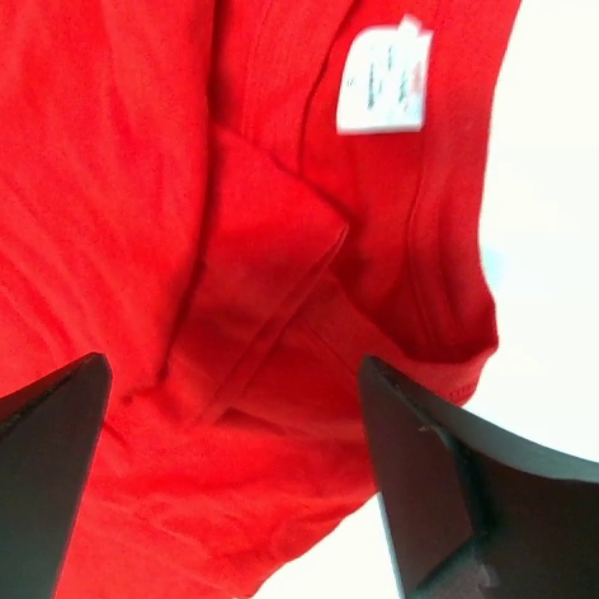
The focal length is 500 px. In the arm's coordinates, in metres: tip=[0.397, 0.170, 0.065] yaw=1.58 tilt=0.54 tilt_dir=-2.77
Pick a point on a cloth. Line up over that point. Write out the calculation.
Cloth: at (125, 180)
Spot straight below the gripper: (265, 309)
Offset right in the image ~ -0.052 m
Offset up in the image ~ 0.047 m
Image right, in the arm's axes = (cos(yaw), sin(yaw)) = (cos(1.58), sin(1.58)) = (-0.009, 1.000)
Image up, in the arm's axes = (-sin(yaw), cos(yaw)) = (-1.000, -0.009)
Move = offset right * image right + offset up * image up = -0.052 * (-0.009, 1.000) + 0.047 * (-1.000, -0.009) = (-0.047, -0.052) m
Target = tip + move = (0.397, 0.170) + (-0.047, -0.052) = (0.350, 0.118) m
Length of the move = sqrt((-0.047)**2 + (-0.052)**2) = 0.070 m
Lined up before moving (within 0.02 m)? 0.070 >= 0.02, so no
